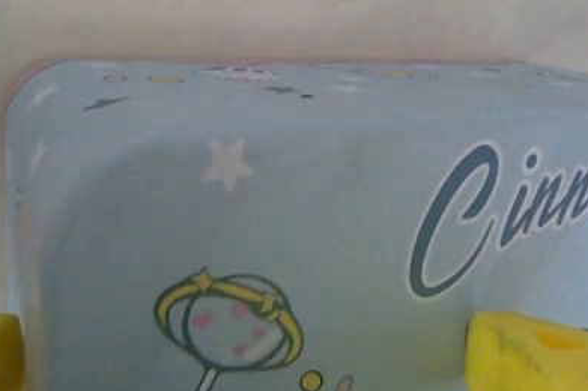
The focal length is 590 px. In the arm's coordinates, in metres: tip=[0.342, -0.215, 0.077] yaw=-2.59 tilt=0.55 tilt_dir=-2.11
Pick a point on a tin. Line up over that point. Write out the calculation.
Tin: at (294, 211)
Where the gripper would land: (244, 344)
Error right in the image: about -0.001 m
Error up in the image: about 0.027 m
Image right, in the arm's axes = (cos(yaw), sin(yaw)) = (cos(-2.59), sin(-2.59)) = (-0.852, -0.524)
Image up, in the arm's axes = (-sin(yaw), cos(yaw)) = (0.524, -0.852)
Move = error right * image right + error up * image up = -0.001 * (-0.852, -0.524) + 0.027 * (0.524, -0.852) = (0.015, -0.022) m
New position = tip + move = (0.342, -0.215) + (0.015, -0.022) = (0.357, -0.237) m
Distance to move = sqrt(0.015^2 + (-0.022)^2) = 0.027 m
Lined up to begin with (within 0.02 m)? 0.027 >= 0.02, so no
